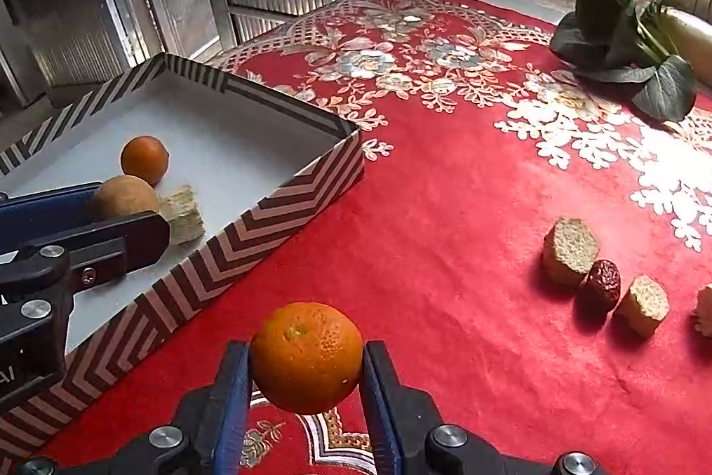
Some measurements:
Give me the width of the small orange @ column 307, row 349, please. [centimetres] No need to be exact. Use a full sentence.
To grasp the small orange @ column 307, row 349, the gripper must open about 3 cm.
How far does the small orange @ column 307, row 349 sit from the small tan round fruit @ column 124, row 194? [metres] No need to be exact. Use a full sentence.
The Euclidean distance from the small tan round fruit @ column 124, row 194 to the small orange @ column 307, row 349 measures 0.08 m.
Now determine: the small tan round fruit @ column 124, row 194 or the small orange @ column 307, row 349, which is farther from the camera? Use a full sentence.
Between the small tan round fruit @ column 124, row 194 and the small orange @ column 307, row 349, the one lying at greater depth is the small tan round fruit.
